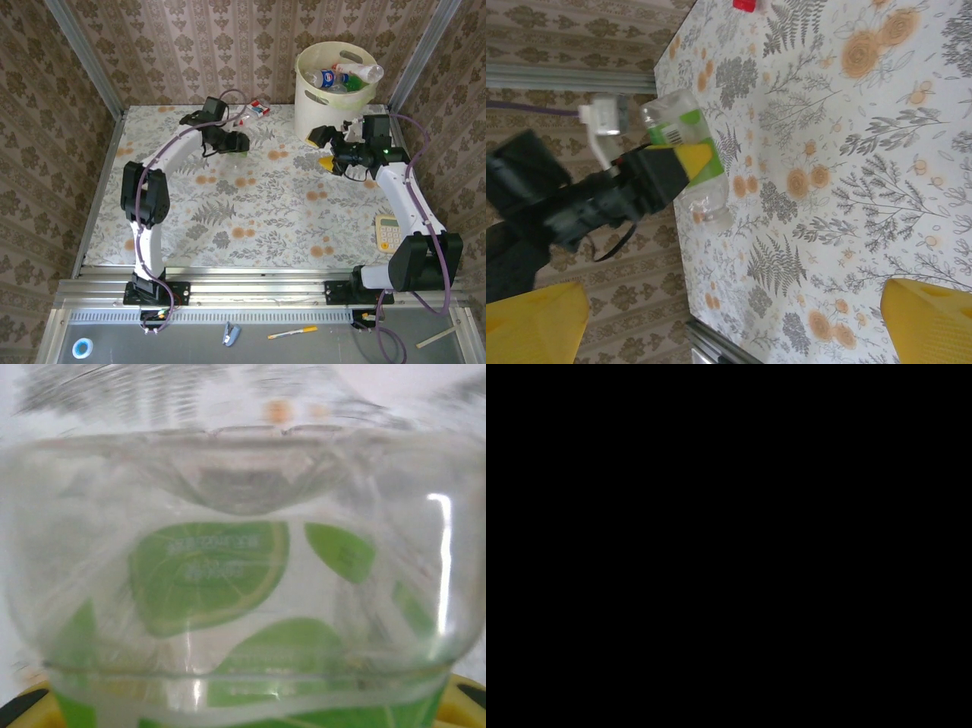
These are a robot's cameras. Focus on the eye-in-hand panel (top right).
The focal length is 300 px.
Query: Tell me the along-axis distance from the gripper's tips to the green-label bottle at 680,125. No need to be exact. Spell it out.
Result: nine inches
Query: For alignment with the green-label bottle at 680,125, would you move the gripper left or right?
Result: left
